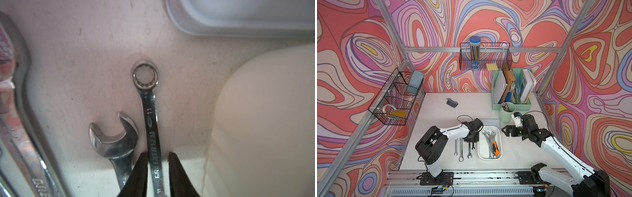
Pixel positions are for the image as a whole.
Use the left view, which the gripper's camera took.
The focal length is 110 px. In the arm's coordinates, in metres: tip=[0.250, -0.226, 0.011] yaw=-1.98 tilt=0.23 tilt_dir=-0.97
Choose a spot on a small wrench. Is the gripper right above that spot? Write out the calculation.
Small wrench: pixel (152, 126)
Where the gripper would land: (157, 159)
Gap right in the image ≈ -0.004 m
Gap up in the image ≈ 0.031 m
Image right, in the arm's axes = (cos(yaw), sin(yaw)) = (cos(-1.98), sin(-1.98)) = (-0.398, -0.917)
Image up, in the arm's axes = (-sin(yaw), cos(yaw)) = (0.917, -0.398)
Move = gap right × image right + gap up × image up = -0.004 × (-0.398, -0.917) + 0.031 × (0.917, -0.398) = (0.030, -0.009) m
Goal = tip + move = (0.250, -0.226) + (0.030, -0.009) = (0.280, -0.235) m
Length of the move = √(0.030² + (-0.009)²) = 0.031 m
Lined up (within 0.02 m)? 0.031 ≥ 0.02, so no
